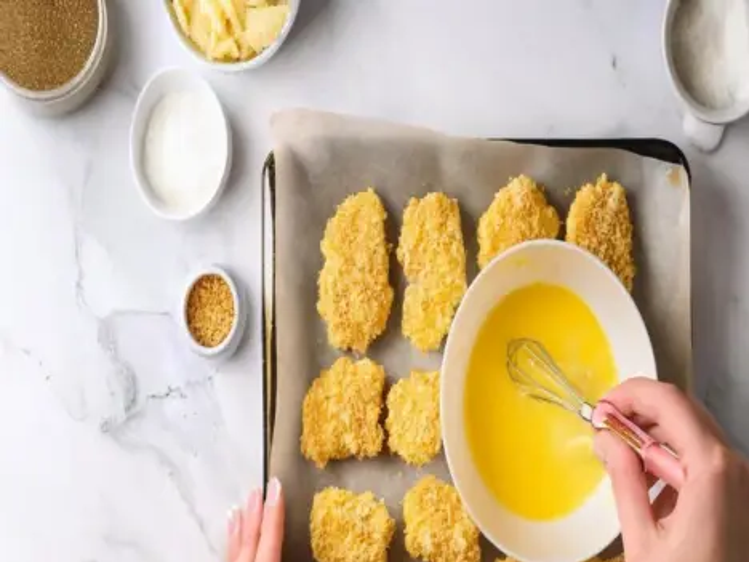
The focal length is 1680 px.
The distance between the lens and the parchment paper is 94.4 cm.
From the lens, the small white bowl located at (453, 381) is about 92.7 cm away.
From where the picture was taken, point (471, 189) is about 94.6 cm away.
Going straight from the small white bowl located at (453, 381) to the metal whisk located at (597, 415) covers 9.1 cm.
